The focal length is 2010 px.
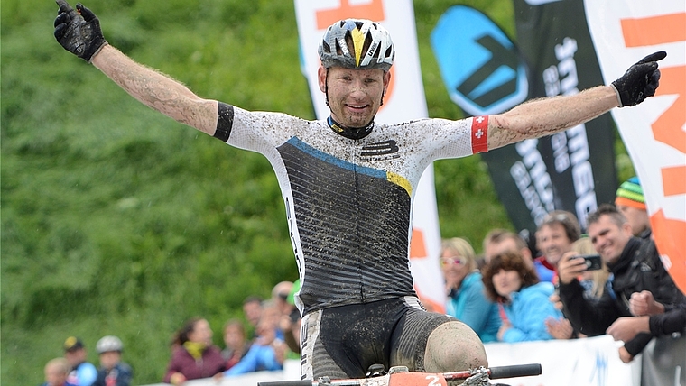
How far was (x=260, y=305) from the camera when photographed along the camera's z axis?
2747 centimetres

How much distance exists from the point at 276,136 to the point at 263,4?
3275cm

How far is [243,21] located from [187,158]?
3715 mm

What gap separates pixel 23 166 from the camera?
42.1m

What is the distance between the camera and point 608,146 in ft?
63.9

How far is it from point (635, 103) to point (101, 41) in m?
2.98

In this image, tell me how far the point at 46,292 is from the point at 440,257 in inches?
825

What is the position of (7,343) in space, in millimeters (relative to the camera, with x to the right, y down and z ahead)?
(-6585, 2951, 39375)

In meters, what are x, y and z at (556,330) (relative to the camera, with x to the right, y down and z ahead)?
(1.87, 1.21, 17.58)

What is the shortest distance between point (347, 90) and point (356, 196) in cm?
58

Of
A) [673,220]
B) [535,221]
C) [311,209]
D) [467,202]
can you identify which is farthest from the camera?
[467,202]

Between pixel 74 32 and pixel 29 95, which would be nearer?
pixel 74 32

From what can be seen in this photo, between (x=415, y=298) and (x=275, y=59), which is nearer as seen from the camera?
(x=415, y=298)

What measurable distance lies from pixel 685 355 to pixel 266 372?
835 cm

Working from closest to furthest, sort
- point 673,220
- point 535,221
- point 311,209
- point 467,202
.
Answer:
point 311,209
point 673,220
point 535,221
point 467,202

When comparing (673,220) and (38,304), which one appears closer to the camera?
(673,220)

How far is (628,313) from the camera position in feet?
54.0

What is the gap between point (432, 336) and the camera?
958 cm

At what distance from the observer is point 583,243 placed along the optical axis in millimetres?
17672

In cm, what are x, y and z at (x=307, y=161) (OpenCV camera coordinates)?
(-20, -17, 1099)

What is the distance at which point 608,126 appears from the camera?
19594mm

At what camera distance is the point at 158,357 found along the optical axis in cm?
3809

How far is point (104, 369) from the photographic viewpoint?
25.5 metres
